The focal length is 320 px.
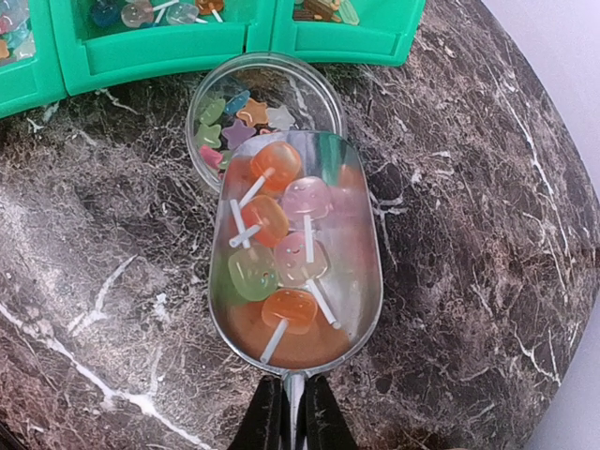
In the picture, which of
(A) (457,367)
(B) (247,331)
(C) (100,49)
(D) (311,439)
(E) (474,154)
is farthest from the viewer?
(E) (474,154)

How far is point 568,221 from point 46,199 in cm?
56.4

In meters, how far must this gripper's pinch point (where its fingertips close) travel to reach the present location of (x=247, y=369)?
0.119

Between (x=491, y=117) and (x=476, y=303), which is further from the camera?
(x=491, y=117)

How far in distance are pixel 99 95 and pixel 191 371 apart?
0.200 meters

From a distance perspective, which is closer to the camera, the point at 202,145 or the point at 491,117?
the point at 202,145

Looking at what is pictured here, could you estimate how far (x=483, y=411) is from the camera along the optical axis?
256mm

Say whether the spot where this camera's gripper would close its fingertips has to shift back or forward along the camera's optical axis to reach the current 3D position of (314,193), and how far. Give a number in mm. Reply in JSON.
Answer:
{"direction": "forward", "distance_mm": 31}

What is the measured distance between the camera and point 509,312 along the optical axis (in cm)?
27.3

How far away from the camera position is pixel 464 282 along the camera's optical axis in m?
0.257

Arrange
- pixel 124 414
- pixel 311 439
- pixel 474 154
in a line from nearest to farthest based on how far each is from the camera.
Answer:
pixel 311 439 < pixel 124 414 < pixel 474 154

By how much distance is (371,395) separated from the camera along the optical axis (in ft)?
0.729

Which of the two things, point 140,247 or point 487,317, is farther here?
point 487,317

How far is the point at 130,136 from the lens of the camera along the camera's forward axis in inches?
7.54

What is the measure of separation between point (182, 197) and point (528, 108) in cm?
41.8

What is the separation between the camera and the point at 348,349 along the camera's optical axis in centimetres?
10.2

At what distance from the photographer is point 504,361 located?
26.8cm

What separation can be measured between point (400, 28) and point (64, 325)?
0.320m

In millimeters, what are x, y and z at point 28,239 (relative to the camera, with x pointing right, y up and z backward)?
(-176, -9, -165)

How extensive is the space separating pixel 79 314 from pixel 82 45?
0.525 feet

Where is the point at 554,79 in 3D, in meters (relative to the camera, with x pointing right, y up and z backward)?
(0.401, 0.223, -0.339)

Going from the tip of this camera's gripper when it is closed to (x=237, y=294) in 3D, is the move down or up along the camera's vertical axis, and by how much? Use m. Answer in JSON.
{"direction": "up", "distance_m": 0.028}

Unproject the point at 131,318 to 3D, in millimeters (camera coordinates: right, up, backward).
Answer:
(-102, -59, -182)

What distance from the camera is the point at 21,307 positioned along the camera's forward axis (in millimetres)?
159

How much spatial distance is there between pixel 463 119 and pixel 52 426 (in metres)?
0.440

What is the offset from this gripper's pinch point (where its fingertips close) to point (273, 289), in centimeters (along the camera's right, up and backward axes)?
(-0.7, 3.0, -1.6)

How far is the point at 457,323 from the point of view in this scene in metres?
0.251
